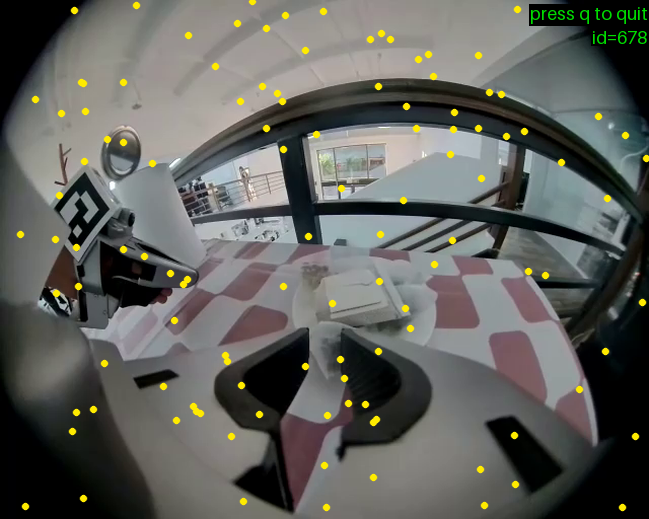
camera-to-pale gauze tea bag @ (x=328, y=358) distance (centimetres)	11.0
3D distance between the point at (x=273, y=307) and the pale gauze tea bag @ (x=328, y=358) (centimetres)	9.6
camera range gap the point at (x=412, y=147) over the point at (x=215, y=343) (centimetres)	402.4
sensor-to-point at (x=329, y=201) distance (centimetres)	33.4
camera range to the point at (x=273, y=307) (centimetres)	17.7
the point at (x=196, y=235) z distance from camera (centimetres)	30.4
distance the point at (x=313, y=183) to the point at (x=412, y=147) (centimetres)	600.7
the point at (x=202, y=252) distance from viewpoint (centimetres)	31.6
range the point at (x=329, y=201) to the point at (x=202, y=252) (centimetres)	32.9
